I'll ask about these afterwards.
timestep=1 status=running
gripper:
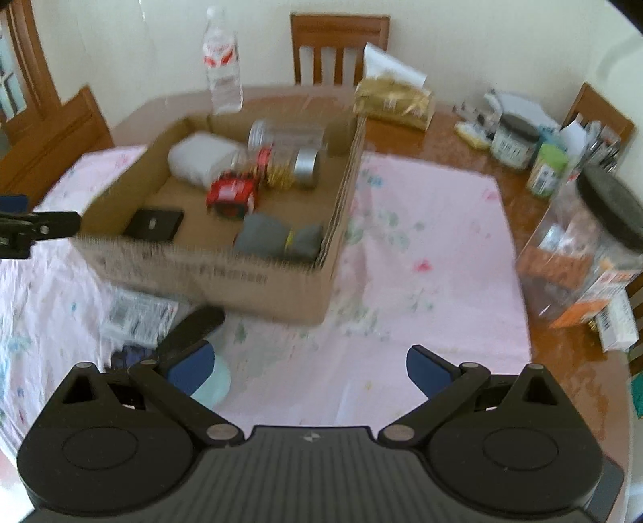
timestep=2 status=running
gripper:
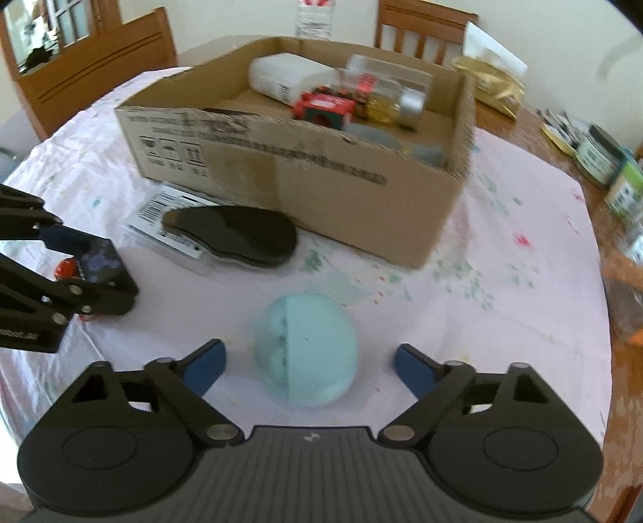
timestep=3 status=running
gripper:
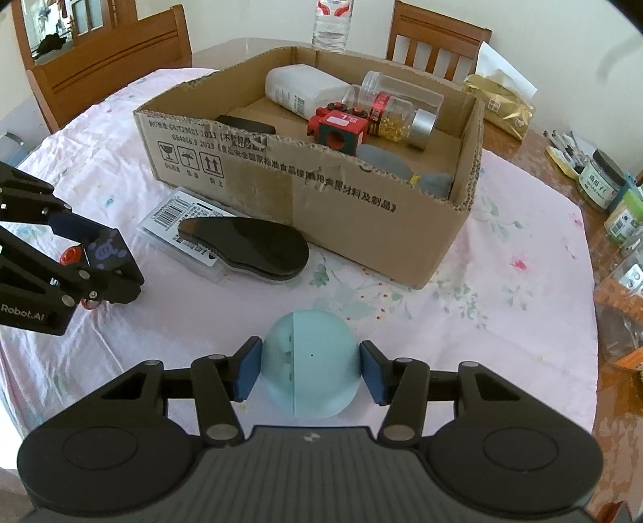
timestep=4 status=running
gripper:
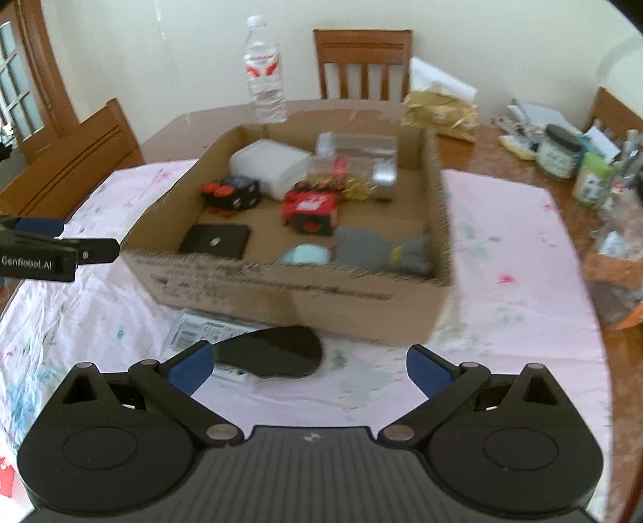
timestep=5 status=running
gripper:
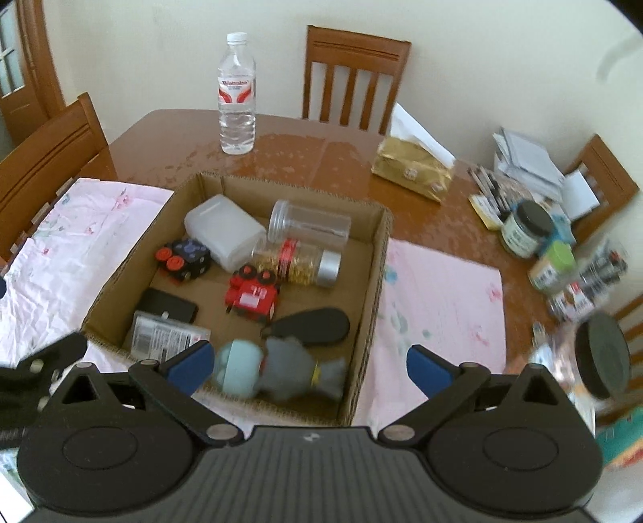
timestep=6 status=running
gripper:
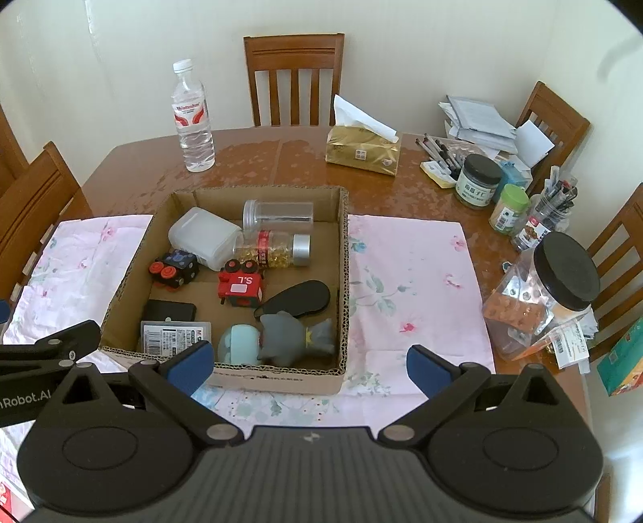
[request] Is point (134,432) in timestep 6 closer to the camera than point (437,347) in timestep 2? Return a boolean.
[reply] True
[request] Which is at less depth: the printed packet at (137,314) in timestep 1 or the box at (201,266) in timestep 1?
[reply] The box.
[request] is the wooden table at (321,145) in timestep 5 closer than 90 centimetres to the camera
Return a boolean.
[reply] True
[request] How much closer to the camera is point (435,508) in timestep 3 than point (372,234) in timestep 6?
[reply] 39.3 centimetres.
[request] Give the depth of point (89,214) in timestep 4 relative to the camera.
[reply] Approximately 39.7 centimetres.
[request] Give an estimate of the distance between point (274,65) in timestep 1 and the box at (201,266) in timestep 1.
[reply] Approximately 125.9 centimetres.
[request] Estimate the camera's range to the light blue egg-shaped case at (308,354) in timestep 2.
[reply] Approximately 13.3 centimetres.
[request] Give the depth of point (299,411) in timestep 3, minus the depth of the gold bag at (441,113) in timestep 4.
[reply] -28.4 centimetres.
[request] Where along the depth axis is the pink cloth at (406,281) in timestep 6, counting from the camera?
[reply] Approximately 38.0 centimetres.
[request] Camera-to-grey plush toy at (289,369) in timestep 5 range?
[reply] Approximately 23.9 centimetres.
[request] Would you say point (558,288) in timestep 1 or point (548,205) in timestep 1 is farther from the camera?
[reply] Point (548,205) in timestep 1.
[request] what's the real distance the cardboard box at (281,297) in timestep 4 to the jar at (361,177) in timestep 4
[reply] Approximately 15.5 centimetres.
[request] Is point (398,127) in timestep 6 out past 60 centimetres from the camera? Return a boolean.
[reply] True
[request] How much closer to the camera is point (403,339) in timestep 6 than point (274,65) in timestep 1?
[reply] 73.2 centimetres.
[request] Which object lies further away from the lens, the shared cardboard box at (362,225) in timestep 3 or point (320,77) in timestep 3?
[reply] Point (320,77) in timestep 3.
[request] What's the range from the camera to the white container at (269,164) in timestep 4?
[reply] Approximately 30.2 centimetres.
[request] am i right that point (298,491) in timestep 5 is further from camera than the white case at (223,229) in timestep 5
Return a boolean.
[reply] False
